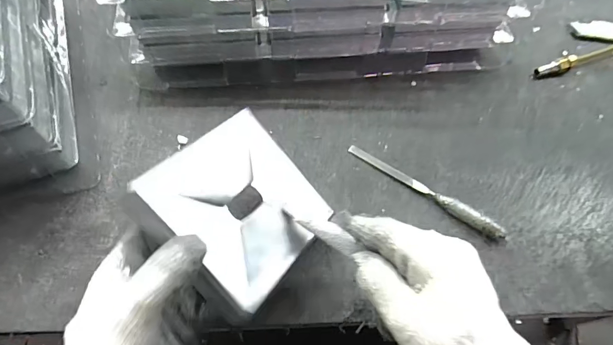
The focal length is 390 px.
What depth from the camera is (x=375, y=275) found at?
27.9cm

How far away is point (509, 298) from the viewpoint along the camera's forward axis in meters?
0.363

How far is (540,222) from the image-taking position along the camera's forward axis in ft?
1.319

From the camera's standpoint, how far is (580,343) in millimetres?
1027

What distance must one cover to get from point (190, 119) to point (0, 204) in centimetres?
20.3

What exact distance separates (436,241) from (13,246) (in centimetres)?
38.5

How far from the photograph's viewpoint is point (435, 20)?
424mm

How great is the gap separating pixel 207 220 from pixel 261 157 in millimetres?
76

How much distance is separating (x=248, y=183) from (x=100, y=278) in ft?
0.423

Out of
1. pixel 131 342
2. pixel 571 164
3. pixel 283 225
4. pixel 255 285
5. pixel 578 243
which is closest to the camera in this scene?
pixel 131 342

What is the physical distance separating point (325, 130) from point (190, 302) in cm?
23.2

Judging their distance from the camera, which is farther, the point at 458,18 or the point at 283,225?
the point at 458,18

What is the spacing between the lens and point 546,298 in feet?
1.187

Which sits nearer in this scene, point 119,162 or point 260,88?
point 119,162

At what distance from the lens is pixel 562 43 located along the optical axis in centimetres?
53.0

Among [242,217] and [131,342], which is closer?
[131,342]

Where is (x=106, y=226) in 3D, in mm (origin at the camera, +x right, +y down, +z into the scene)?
(-196, 53, 386)

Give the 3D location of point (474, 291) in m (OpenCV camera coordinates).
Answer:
(0.115, 0.081, 0.269)

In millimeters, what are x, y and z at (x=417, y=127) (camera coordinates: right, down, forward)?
(128, -52, 453)

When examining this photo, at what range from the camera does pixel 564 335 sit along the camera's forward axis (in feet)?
3.427

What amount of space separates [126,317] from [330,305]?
18.0cm

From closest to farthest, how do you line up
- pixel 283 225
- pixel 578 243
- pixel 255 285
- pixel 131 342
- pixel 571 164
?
1. pixel 131 342
2. pixel 255 285
3. pixel 283 225
4. pixel 578 243
5. pixel 571 164

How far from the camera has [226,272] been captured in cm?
29.4
